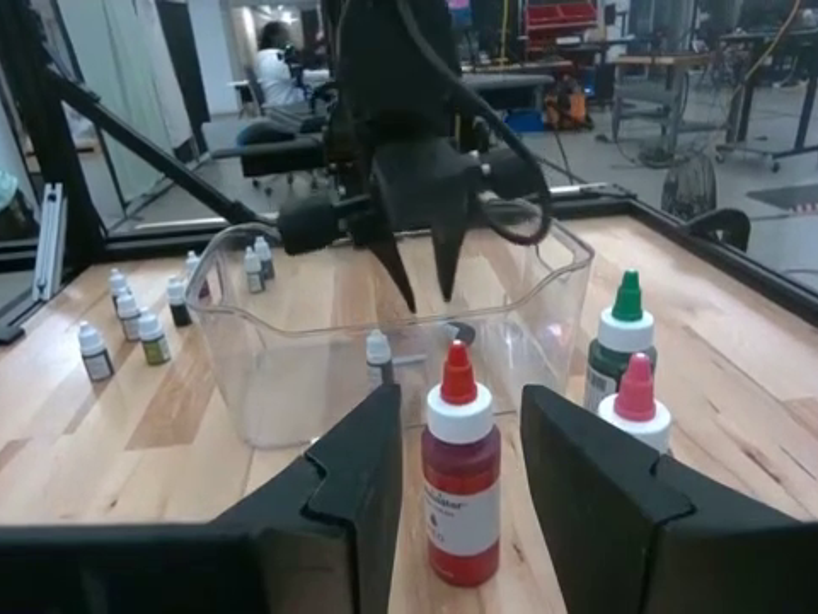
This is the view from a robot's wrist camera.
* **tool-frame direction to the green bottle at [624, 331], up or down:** down
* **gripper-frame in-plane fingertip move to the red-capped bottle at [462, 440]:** 1.1 centimetres right, 7.2 centimetres down
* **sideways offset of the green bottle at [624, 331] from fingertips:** 10.0 centimetres right
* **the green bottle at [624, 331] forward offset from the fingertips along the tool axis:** 16.5 centimetres
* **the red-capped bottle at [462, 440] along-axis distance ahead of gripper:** 9.4 centimetres
